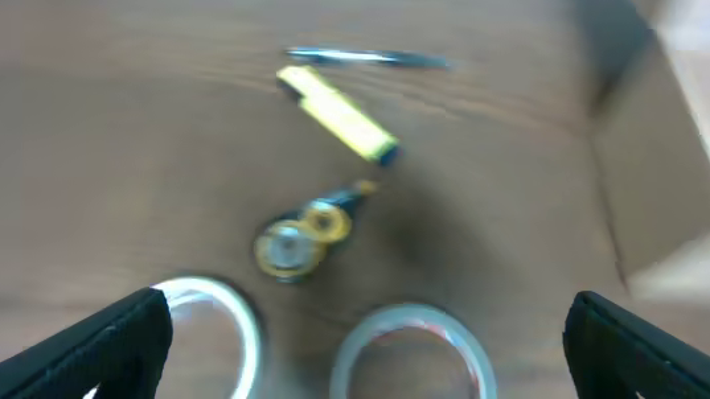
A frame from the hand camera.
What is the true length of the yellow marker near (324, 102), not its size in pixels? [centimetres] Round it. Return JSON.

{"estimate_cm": 12}

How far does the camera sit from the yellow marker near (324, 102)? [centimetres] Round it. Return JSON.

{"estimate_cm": 34}

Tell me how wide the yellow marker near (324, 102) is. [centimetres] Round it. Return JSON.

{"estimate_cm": 3}

